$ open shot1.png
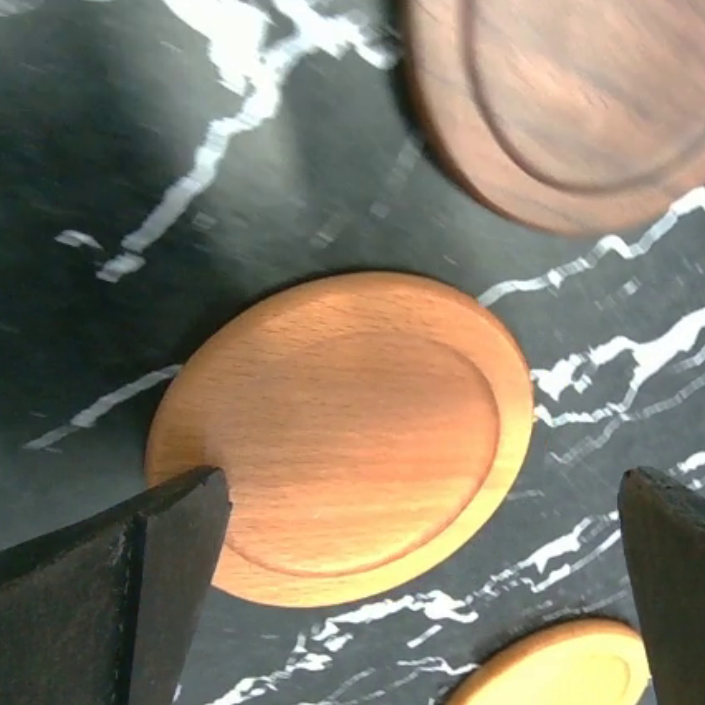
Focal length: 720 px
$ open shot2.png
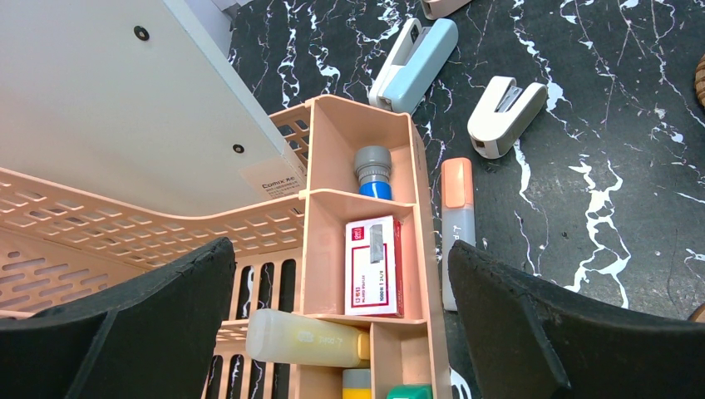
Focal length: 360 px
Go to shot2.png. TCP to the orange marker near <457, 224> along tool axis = 7.4 cm
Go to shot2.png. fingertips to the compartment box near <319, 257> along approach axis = 3.9 cm
